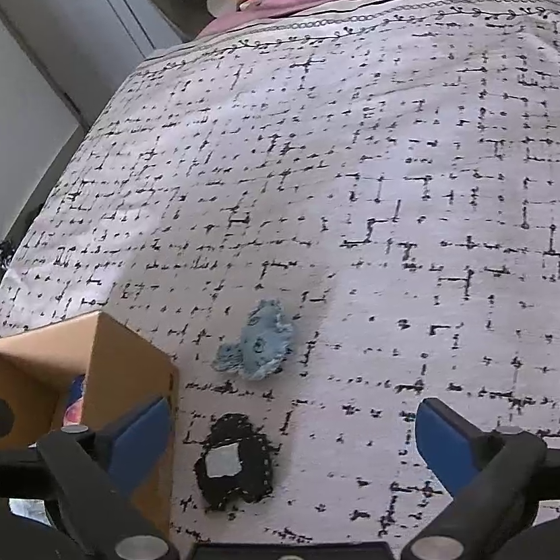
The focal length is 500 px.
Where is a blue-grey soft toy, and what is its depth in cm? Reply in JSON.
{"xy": [263, 348], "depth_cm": 34.1}
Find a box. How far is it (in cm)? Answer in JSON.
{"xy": [27, 368], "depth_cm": 39.6}
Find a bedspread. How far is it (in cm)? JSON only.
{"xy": [476, 189], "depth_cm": 36.3}
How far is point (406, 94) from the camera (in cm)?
46.3
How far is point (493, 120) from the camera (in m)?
0.40
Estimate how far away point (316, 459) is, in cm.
30.1
